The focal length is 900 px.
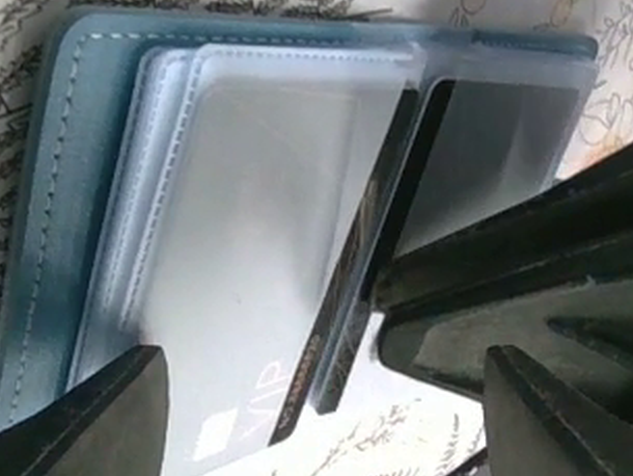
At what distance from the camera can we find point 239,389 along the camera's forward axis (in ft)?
0.584

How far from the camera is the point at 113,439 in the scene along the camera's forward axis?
0.370ft

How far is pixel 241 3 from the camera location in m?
0.142

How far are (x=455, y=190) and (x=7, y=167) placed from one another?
105 mm

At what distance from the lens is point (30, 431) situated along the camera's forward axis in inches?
4.06

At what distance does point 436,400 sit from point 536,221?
4.47 inches

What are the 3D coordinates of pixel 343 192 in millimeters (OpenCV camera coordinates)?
(5, -9, 169)

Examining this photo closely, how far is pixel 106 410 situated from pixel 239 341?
0.060m

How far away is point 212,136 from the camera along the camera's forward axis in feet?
0.448

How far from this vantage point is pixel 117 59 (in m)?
0.122

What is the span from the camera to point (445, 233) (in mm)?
208

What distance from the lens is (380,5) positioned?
166 millimetres

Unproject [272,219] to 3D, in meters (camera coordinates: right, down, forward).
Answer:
(-0.008, -0.003, 0.158)

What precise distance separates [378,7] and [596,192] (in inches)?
2.28

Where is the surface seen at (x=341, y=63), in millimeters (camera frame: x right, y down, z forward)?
(4, -29, 150)

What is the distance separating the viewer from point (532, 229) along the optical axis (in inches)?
7.21

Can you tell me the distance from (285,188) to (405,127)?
0.102 ft
